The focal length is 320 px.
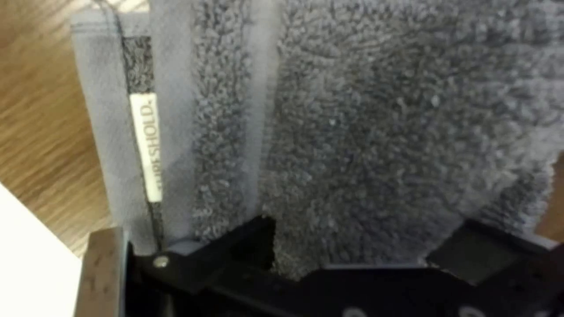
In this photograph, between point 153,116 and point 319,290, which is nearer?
point 319,290

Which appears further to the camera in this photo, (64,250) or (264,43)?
(64,250)

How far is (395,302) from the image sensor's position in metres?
0.082

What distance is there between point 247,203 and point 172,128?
4.0cm

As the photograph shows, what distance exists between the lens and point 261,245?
11.4 centimetres

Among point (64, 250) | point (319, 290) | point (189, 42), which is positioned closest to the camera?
point (319, 290)

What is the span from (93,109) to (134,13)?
0.118 ft

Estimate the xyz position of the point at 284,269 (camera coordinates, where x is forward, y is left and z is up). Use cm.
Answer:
(12.4, -0.1, -4.2)

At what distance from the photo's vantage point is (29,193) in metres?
0.121

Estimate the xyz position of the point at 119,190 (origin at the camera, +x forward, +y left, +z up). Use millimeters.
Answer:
(123, 62, -12)

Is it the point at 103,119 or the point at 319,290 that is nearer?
the point at 319,290

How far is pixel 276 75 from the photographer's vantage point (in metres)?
0.114

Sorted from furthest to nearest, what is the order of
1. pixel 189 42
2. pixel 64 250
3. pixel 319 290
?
pixel 64 250
pixel 189 42
pixel 319 290

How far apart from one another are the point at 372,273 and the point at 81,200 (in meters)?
0.108

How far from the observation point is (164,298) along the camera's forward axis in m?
0.081

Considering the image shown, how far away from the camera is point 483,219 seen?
0.110 metres

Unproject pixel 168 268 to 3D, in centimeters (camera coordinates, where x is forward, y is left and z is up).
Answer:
(9.2, 3.2, -3.1)

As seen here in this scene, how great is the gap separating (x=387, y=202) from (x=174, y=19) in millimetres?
94

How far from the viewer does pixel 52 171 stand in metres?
0.120

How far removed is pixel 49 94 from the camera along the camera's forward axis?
11.2cm

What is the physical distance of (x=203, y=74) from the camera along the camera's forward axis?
4.30 inches

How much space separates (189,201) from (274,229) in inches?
1.36

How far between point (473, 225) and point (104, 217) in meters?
0.139
